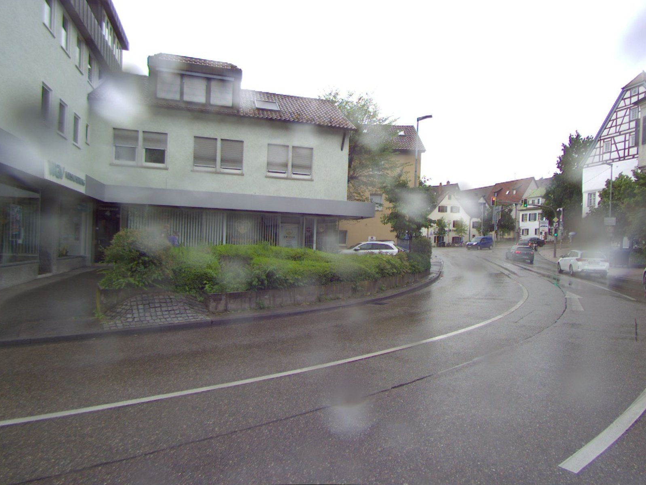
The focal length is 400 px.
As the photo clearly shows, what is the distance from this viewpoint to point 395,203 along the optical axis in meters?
17.1

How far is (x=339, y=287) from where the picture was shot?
11851mm

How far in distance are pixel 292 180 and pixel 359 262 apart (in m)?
7.45

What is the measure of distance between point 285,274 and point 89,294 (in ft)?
15.7

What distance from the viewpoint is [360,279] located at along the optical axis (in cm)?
1270

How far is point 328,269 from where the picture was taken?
11.5 meters

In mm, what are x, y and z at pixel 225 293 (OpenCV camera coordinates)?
(-2226, 1111, 9003)

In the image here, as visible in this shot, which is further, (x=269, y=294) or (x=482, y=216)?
(x=482, y=216)

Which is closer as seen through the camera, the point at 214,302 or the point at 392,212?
the point at 214,302

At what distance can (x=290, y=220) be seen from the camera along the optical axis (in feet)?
64.2

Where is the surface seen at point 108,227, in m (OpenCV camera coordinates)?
(-10.95, -0.73, 20.14)

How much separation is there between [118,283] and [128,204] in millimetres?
10371

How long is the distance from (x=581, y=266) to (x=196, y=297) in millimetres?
21843

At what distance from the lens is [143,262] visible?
27.9ft

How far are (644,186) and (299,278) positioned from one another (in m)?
32.3

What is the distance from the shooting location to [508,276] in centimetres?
1921

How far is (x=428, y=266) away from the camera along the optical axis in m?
20.9

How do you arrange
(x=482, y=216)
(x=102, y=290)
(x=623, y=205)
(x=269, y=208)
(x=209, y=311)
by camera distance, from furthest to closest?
(x=482, y=216)
(x=623, y=205)
(x=269, y=208)
(x=209, y=311)
(x=102, y=290)

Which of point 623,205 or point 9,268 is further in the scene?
point 623,205

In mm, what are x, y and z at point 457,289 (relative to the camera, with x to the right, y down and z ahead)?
(4672, 1570, 13850)

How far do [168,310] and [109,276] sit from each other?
1534 millimetres

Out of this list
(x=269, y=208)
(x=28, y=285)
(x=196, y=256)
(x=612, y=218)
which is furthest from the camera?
(x=612, y=218)

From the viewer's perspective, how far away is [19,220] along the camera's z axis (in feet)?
41.9
